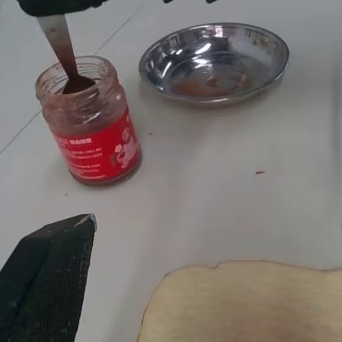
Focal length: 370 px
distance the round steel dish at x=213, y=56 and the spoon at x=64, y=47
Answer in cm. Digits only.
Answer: 19.5
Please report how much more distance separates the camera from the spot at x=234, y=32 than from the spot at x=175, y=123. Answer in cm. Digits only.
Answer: 5.8
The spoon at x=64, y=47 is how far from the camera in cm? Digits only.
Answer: 22.2
